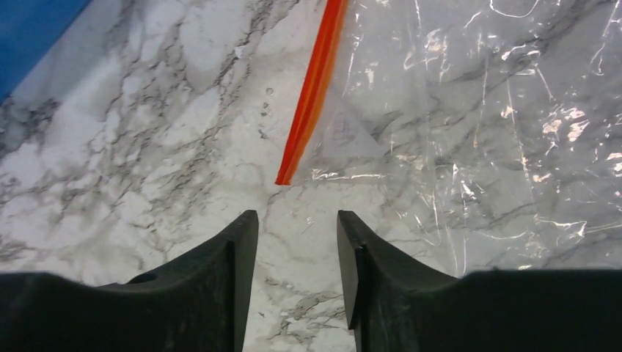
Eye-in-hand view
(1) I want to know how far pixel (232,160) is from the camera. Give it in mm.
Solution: Around 277 mm
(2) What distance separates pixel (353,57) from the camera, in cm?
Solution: Around 22.6 cm
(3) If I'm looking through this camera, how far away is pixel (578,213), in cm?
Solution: Around 23.0 cm
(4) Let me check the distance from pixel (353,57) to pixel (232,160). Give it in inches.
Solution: Around 5.2 in
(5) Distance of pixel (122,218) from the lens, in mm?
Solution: Around 329 mm
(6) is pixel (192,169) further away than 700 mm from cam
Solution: No
